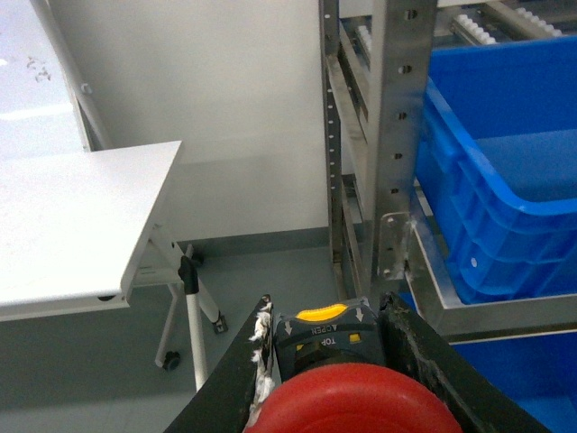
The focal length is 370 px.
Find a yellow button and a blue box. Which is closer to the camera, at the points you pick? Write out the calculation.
Yellow button: pixel (327, 313), depth ≈ 9.6 cm
Blue box: pixel (514, 234), depth ≈ 32.9 cm
Comparison: 9.6 < 32.9
Answer: yellow button
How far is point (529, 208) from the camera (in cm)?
29.9
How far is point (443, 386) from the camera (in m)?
0.07
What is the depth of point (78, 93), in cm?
88.1
